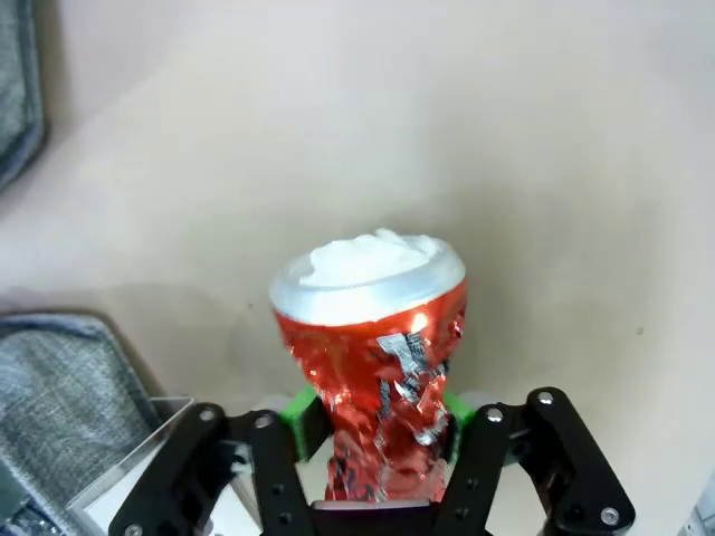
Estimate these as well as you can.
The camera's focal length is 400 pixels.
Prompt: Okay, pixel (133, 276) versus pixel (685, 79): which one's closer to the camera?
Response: pixel (685, 79)

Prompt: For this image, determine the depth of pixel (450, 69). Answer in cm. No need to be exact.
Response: 12 centimetres

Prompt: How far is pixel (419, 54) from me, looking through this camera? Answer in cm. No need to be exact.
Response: 12 centimetres

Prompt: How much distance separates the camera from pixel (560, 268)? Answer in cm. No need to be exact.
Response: 14 centimetres

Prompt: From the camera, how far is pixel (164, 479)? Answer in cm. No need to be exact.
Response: 9 centimetres

